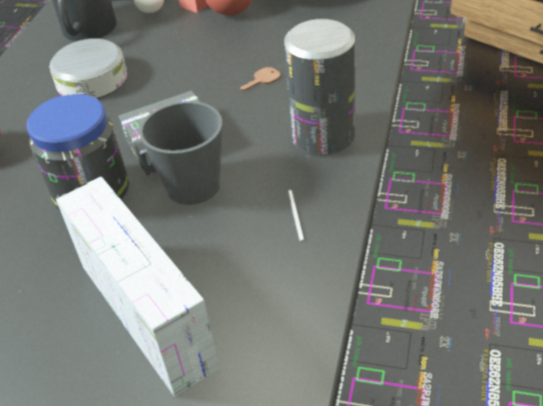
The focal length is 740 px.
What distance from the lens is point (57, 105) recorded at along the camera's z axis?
2.253 feet

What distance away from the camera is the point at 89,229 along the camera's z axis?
22.75 inches

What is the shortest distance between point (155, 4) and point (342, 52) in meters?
0.391

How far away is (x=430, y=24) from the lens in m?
2.303

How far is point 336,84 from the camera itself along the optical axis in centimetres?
69.2

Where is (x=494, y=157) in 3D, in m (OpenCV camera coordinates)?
(0.555, -0.113, 1.835)

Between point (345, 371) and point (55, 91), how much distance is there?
2.688 feet

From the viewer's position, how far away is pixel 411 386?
1.389m

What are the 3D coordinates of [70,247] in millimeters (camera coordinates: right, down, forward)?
(-188, 42, 688)

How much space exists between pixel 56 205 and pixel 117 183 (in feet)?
0.213

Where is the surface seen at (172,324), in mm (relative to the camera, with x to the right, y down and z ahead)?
(-69, 85, 513)

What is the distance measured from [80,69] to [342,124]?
12.55 inches

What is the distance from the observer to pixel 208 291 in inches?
25.04

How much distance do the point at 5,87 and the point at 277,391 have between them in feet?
1.793

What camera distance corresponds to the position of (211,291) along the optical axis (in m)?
0.636

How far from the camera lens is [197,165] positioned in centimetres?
67.5

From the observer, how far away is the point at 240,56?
2.951ft
